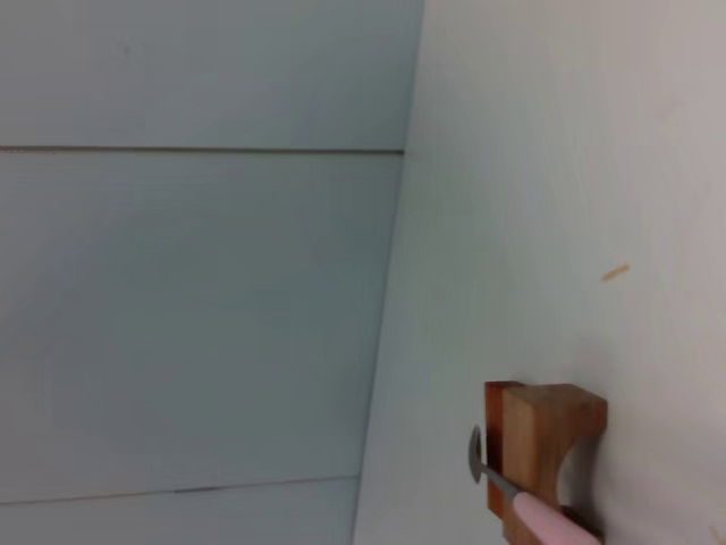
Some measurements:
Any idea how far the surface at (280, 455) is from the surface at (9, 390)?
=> Approx. 27.9 cm
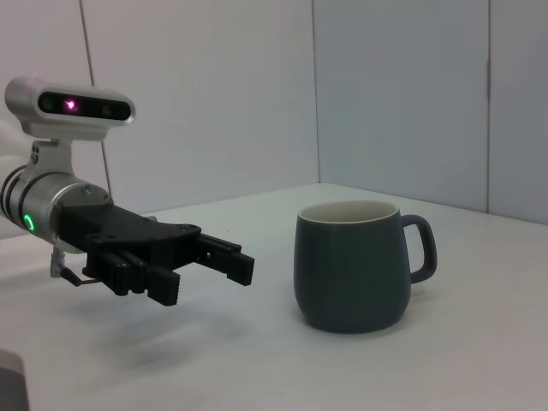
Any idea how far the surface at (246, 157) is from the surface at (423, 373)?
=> Approx. 69.5 cm
